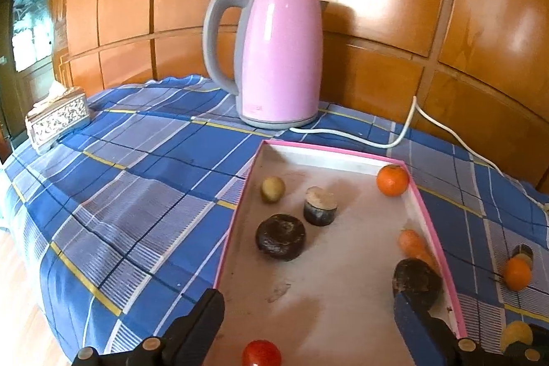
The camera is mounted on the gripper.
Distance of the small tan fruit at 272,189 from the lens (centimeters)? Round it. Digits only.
25
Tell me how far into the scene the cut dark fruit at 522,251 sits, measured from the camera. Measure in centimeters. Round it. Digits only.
24
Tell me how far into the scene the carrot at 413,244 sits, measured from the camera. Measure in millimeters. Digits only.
227
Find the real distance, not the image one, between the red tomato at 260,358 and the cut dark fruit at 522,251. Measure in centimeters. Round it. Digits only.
32
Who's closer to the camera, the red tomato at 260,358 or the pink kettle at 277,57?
red tomato
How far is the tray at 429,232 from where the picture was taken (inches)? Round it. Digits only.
9
